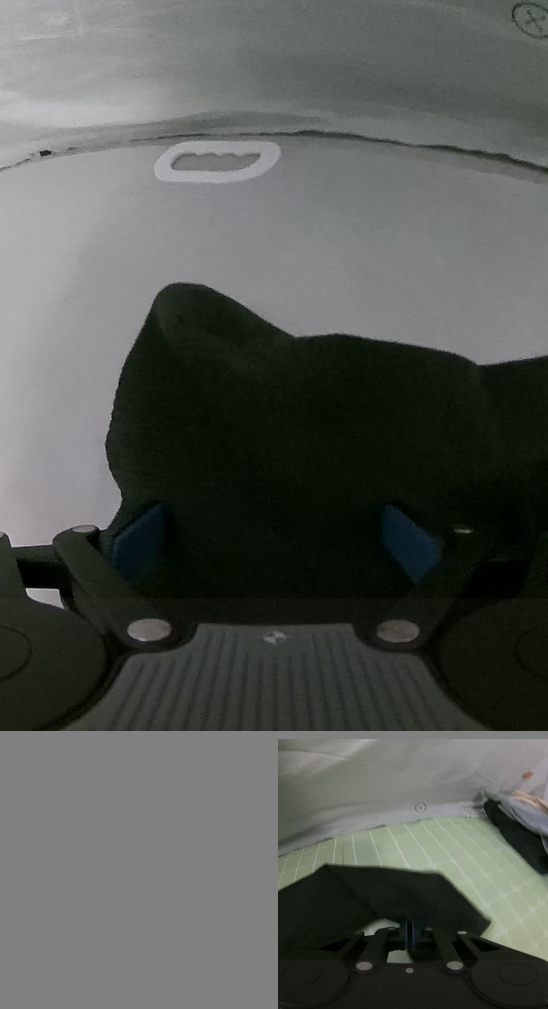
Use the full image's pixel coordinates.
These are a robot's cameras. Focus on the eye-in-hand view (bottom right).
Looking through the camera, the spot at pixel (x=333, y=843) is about 27.3 cm away.
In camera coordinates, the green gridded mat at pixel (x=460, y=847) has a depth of 27.9 cm.
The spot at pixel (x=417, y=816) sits 34.6 cm from the camera.
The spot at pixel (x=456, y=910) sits 17.8 cm from the camera.
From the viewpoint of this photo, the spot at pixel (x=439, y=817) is 36.1 cm away.
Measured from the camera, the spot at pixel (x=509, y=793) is 40.8 cm away.
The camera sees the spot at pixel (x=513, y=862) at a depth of 26.3 cm.
